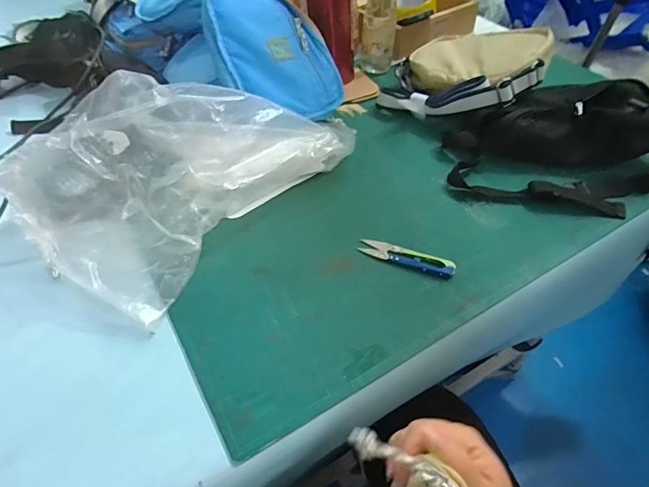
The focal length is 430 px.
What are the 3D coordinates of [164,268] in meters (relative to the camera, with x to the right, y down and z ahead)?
(-0.180, 0.029, 0.490)

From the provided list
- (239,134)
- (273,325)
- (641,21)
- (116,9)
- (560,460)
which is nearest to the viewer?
(273,325)

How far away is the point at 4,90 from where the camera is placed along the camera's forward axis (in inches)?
32.21

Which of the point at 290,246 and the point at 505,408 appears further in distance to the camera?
the point at 505,408

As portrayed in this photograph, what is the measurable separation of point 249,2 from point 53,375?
22.00 inches

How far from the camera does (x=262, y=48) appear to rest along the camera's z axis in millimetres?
638

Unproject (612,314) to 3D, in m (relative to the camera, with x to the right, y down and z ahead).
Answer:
(0.832, 0.204, 1.215)

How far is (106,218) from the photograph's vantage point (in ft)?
1.758

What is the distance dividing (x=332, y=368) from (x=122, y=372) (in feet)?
0.716

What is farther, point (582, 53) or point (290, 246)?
point (582, 53)

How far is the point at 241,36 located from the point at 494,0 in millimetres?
1680

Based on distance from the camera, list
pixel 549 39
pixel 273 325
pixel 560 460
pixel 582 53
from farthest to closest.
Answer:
pixel 582 53 → pixel 560 460 → pixel 549 39 → pixel 273 325

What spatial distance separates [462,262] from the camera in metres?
0.517

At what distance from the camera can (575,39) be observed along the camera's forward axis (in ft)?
5.063

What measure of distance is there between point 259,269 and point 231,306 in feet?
0.199

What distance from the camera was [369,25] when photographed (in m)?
0.791

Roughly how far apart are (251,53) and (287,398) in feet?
1.600

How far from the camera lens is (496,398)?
1.147 metres

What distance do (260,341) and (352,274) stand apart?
134mm

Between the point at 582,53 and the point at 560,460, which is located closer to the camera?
the point at 560,460

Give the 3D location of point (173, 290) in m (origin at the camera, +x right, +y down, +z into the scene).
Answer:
(-0.171, 0.053, 0.493)

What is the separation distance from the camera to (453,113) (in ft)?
2.279

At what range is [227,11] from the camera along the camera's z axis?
2.071 feet
